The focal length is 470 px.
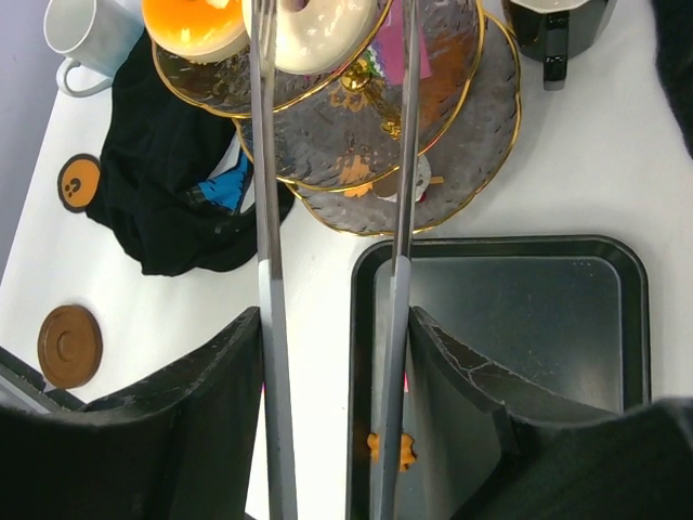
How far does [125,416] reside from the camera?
6.2cm

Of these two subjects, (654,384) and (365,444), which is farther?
(365,444)

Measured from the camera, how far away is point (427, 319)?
0.425 feet

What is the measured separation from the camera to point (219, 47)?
0.241 m

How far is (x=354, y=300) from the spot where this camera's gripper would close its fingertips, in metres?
0.293

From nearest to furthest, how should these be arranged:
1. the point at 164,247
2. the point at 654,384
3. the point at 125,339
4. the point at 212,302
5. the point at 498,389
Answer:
the point at 498,389, the point at 654,384, the point at 164,247, the point at 212,302, the point at 125,339

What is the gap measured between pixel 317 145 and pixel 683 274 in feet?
0.980

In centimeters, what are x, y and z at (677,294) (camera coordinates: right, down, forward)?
(25.6, 2.6, 36.4)

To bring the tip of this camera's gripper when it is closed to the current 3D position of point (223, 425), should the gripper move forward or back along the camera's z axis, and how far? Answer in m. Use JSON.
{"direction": "back", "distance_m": 0.058}

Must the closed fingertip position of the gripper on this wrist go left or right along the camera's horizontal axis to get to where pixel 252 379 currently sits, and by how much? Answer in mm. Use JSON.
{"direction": "left", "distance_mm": 20}

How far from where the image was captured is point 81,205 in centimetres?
62.3

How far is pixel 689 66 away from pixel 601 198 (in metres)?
0.115

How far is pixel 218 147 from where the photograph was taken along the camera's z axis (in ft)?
1.509

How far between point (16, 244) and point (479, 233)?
651 mm

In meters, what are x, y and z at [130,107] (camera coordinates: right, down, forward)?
(-0.265, -0.187, 0.567)

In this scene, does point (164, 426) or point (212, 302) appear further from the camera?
point (212, 302)

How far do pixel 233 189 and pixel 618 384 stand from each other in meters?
0.370

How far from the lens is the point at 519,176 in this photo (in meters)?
0.416

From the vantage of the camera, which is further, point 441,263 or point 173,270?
point 173,270

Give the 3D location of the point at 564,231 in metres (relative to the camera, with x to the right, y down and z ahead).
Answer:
(0.185, -0.024, 0.398)

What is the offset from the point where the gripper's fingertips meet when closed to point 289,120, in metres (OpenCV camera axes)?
(-0.040, -0.124, 0.209)

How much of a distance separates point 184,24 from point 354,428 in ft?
1.153

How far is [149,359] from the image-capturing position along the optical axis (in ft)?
1.836

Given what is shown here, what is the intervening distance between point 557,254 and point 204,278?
0.372 metres

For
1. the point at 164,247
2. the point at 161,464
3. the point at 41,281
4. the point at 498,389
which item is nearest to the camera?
the point at 161,464

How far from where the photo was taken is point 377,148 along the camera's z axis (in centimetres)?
33.0

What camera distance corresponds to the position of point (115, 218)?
0.553 meters
